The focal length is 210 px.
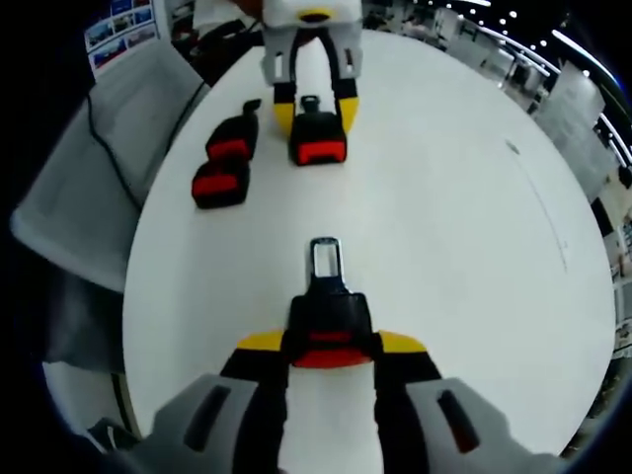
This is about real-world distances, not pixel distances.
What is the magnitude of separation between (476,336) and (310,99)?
33.8cm

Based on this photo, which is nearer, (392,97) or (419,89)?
(392,97)

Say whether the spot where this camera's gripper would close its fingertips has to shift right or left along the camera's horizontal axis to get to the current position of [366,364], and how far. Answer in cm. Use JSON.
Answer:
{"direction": "right", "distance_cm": 2.6}

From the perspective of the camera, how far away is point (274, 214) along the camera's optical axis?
0.172 m

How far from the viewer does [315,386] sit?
11.7cm

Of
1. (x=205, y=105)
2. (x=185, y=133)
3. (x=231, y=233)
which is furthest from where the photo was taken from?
(x=205, y=105)

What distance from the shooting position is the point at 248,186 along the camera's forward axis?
175mm

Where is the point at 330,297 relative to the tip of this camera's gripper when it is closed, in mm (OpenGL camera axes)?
(1, 27, -3)

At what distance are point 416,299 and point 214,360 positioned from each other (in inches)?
6.21

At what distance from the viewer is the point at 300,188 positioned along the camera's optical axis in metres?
0.184

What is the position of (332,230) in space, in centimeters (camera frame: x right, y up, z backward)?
(0.7, 0.9, -16.6)

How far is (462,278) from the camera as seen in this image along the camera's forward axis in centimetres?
14.9

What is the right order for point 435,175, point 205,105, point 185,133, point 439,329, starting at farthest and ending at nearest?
point 205,105, point 185,133, point 435,175, point 439,329

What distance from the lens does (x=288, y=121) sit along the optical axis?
0.184m

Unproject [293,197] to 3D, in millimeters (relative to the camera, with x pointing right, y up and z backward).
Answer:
(-26, 39, -179)

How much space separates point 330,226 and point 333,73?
153mm

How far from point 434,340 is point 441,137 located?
0.255m

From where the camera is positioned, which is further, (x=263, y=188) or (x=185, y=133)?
(x=185, y=133)

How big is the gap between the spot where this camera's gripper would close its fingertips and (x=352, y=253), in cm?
6.5

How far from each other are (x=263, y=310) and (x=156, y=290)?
10.7cm

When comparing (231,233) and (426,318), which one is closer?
(426,318)

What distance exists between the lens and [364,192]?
0.183m

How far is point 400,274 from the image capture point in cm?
15.1

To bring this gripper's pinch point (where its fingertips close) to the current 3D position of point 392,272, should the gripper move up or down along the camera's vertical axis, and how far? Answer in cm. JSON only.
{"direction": "up", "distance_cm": 3.9}

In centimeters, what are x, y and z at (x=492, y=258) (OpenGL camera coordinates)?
(16.7, -1.6, -15.7)

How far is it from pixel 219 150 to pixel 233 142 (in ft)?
0.055

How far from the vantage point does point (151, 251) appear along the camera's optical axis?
0.511ft
